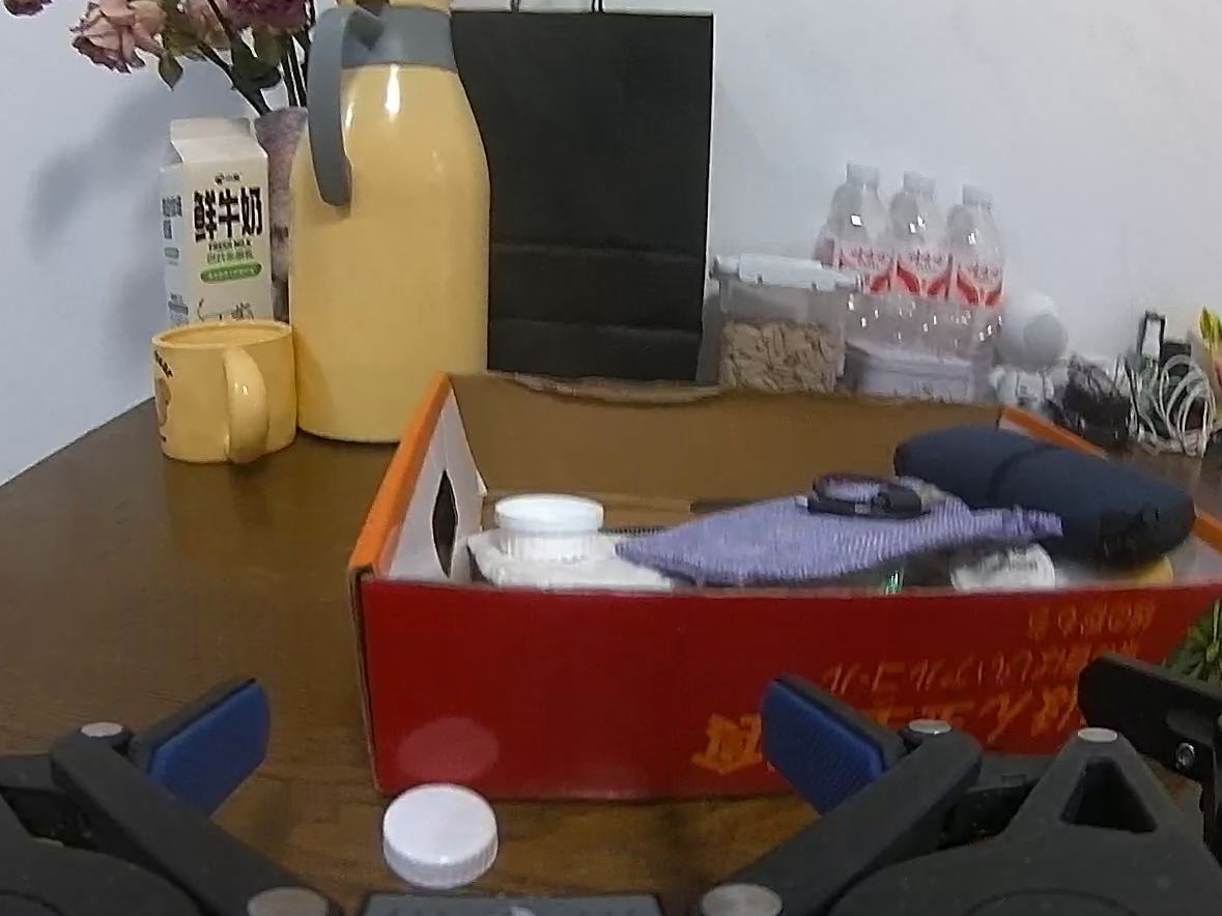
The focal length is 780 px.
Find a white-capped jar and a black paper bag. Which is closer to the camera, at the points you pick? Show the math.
White-capped jar: pixel (548, 526), depth ≈ 28.6 cm
Black paper bag: pixel (597, 194), depth ≈ 58.4 cm
Comparison: 28.6 < 58.4
Closer: white-capped jar
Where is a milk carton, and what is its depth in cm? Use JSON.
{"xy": [216, 218], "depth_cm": 54.0}
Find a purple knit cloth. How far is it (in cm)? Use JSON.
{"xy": [814, 531], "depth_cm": 24.3}
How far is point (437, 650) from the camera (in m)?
0.182
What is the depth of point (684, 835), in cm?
19.4
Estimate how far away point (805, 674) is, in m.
0.185
